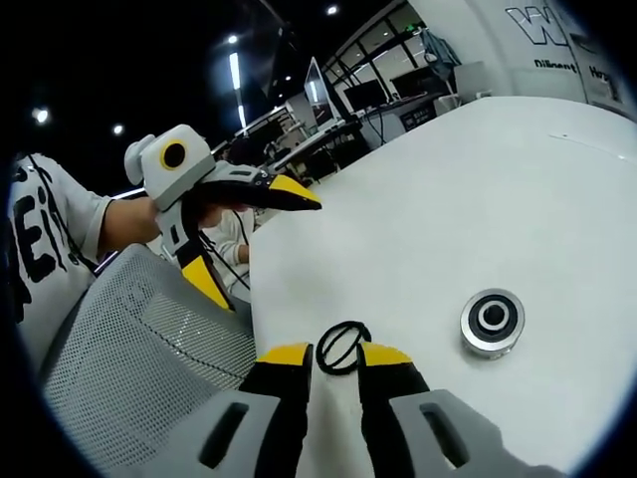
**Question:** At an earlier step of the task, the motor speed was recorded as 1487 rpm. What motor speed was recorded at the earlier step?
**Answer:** The recorded motor speed was 1487 rpm.

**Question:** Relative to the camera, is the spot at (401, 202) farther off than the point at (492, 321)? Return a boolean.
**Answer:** true

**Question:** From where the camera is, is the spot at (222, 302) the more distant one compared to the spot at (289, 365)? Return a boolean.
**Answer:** true

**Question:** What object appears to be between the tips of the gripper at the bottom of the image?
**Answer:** A thin black loop appears between the tips of the gripper, although it is unclear whether it is being held or is resting on the table.

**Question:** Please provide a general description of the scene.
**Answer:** A gripper with yellow-tipped jaws is positioned over a white table, on which there are a thin black loop and a round metallic part. To the left, a person in a white shirt holds a second gripper with yellow tips beside a grey mesh chair. Desks with monitors and ceiling lights are visible in the background.

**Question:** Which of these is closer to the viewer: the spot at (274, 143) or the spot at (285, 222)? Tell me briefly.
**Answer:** That would be the spot at (285, 222).

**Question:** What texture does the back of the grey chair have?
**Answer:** The back of the grey chair has a fine mesh texture.

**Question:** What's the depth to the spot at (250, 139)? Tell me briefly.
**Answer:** Close to 311.7 cm.

